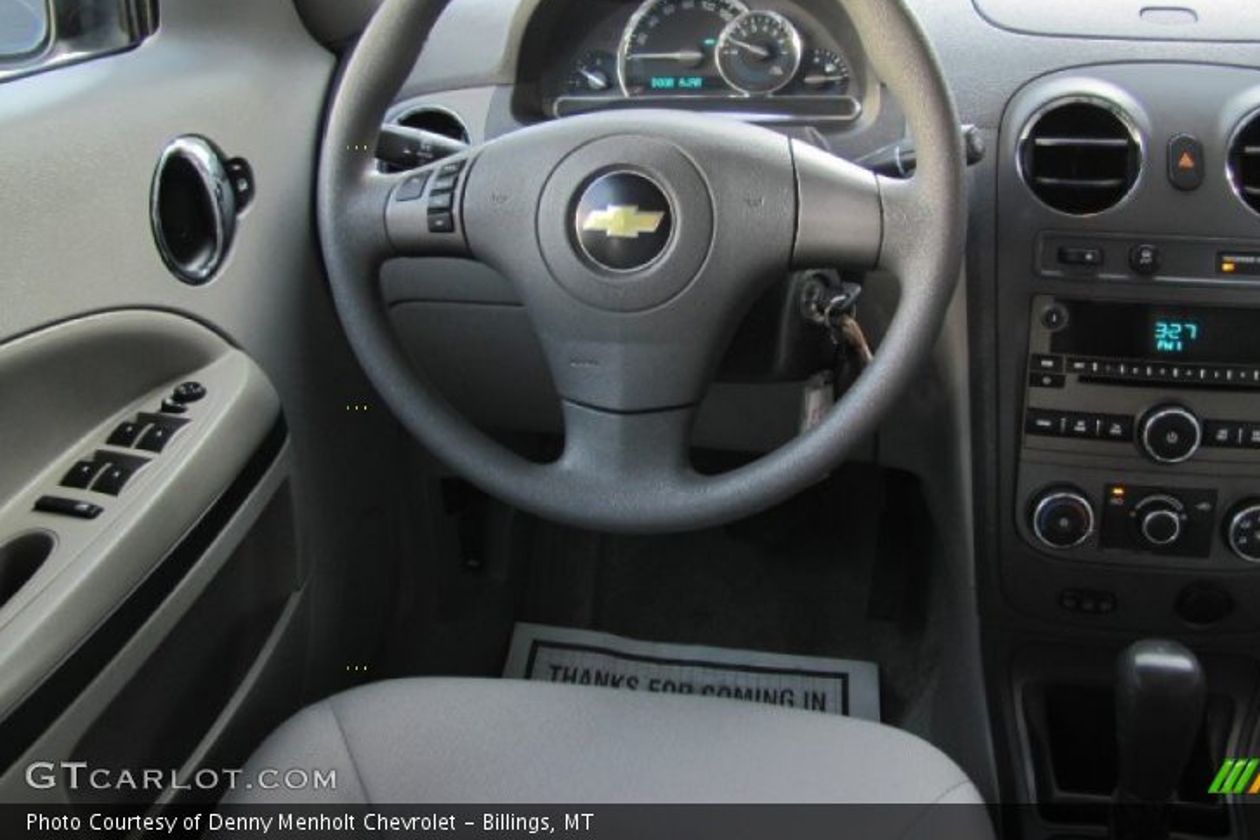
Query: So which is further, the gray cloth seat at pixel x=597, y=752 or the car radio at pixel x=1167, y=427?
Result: the car radio
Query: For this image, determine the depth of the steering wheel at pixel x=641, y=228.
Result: 1117 millimeters
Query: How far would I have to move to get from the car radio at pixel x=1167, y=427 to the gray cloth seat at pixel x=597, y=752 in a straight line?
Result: 454 millimeters
